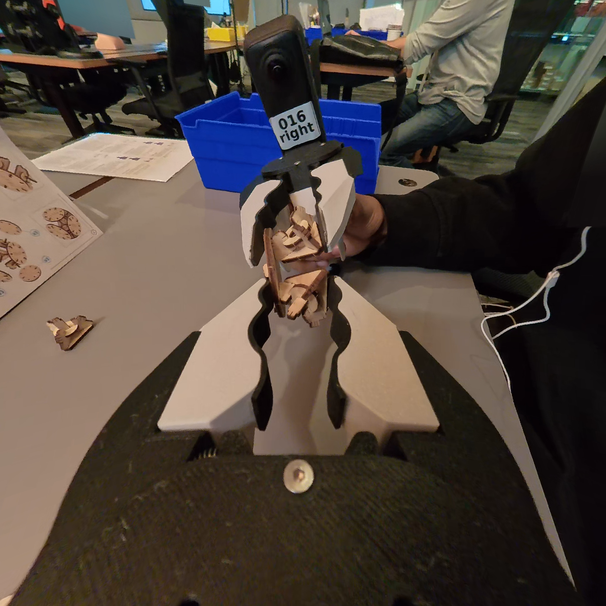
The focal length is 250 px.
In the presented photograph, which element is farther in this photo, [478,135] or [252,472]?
[478,135]

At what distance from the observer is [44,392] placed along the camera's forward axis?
0.640 feet

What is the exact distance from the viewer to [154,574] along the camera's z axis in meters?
0.04

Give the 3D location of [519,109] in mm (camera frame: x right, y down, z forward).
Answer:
(3128, -2808, 3682)

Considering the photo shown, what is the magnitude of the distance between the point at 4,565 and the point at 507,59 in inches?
91.37

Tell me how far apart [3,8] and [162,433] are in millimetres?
2814

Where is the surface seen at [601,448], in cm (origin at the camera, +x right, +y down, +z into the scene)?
(18.1, 8.8, 15.4)

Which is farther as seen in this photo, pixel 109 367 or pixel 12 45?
pixel 12 45

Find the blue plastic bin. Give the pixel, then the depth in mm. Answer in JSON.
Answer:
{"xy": [229, 157], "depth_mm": 379}

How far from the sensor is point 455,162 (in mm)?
2401

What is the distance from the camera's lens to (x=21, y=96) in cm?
327.3

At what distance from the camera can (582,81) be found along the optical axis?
2440mm

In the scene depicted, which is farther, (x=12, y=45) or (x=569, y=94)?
(x=569, y=94)

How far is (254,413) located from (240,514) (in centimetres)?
2.6

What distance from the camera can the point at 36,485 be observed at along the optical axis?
0.16 metres

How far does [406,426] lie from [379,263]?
26.2cm

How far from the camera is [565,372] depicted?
186 mm

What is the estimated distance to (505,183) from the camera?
0.954ft
